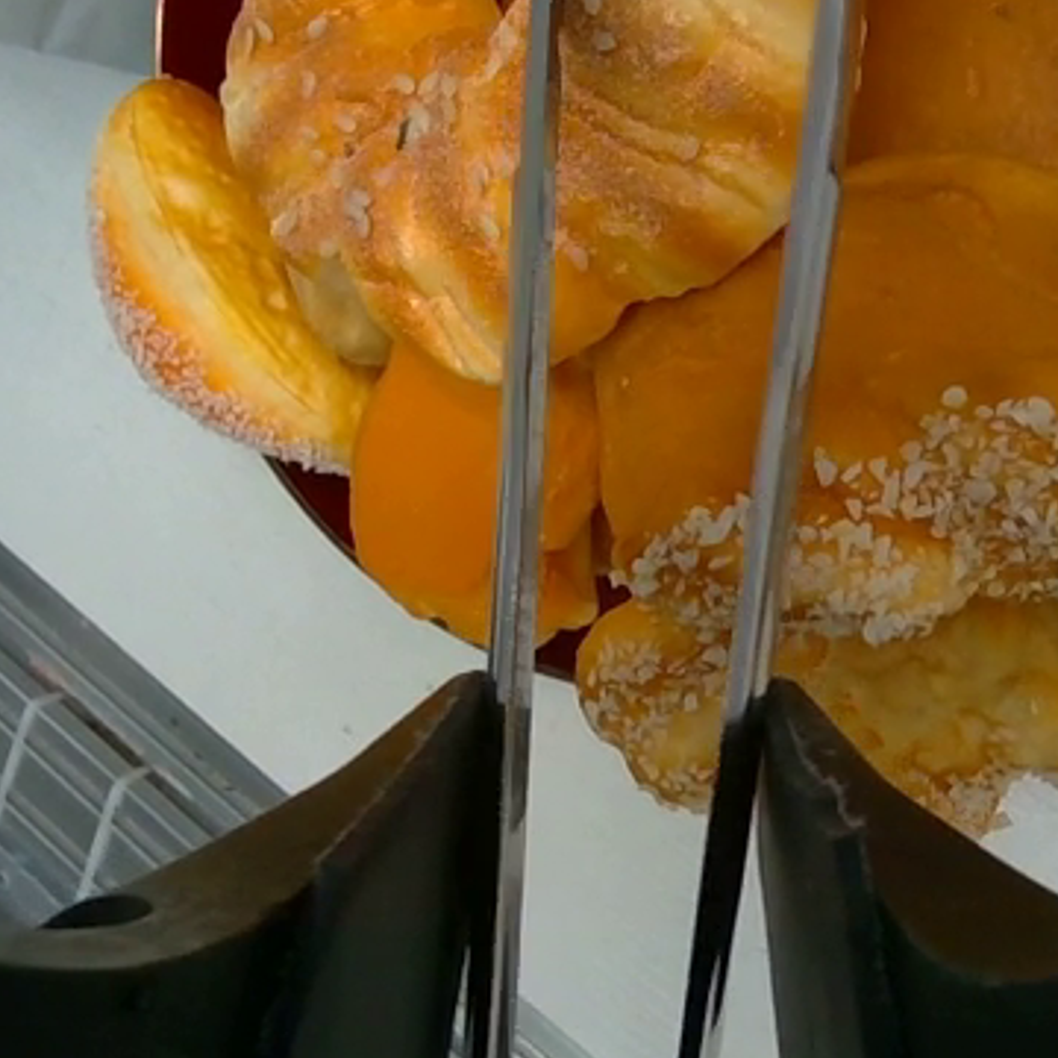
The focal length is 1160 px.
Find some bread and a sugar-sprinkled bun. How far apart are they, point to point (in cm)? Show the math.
Bread: at (374, 54), depth ≈ 20.8 cm
Sugar-sprinkled bun: at (192, 274), depth ≈ 28.2 cm
Offset in the image plane ≈ 6.8 cm
Depth offset = 28.2 − 20.8 = 7.4 cm
Straight-line distance = √(offset in the image plane² + depth offset²) = √(6.8² + 7.4²) = 10.0 cm
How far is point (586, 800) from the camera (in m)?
0.342
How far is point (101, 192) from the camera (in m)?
0.286
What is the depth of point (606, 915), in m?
0.347
